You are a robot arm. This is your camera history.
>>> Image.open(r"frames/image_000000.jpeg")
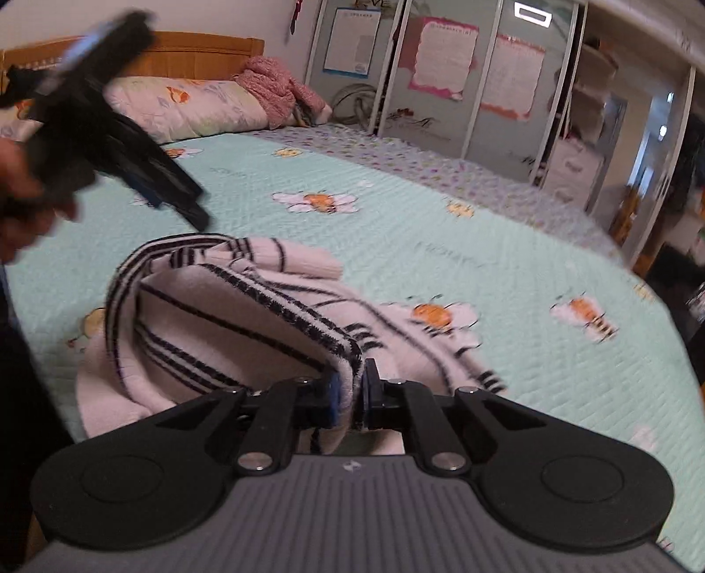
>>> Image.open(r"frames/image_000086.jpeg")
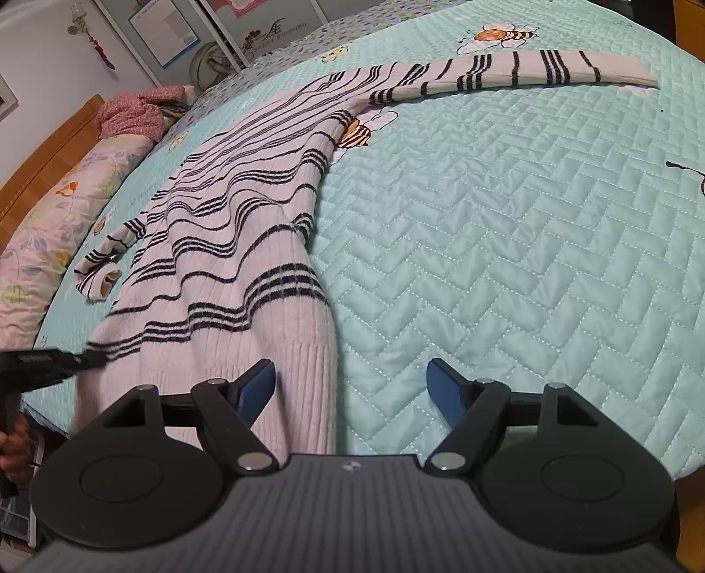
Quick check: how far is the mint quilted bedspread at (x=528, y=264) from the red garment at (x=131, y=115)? About 163 cm apart.
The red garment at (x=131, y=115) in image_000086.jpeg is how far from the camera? It's roughly 108 cm from the lens.
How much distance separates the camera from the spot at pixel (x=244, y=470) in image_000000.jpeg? Estimated at 5 cm.
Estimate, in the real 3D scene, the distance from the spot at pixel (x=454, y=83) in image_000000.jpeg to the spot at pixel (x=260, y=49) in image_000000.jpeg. roughly 134 cm
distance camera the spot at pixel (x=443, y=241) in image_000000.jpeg Roughly 59 cm.
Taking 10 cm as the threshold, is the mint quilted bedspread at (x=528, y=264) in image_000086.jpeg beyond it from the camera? yes
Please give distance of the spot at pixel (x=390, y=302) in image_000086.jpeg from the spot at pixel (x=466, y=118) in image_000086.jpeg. Roughly 19 cm.
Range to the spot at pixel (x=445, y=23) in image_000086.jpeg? The camera is 50 cm from the spot at pixel (x=445, y=23) in image_000086.jpeg.
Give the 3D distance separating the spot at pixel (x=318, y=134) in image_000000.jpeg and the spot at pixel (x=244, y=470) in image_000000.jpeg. Estimated: 150 cm.
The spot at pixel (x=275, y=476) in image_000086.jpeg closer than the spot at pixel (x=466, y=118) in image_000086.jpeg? yes
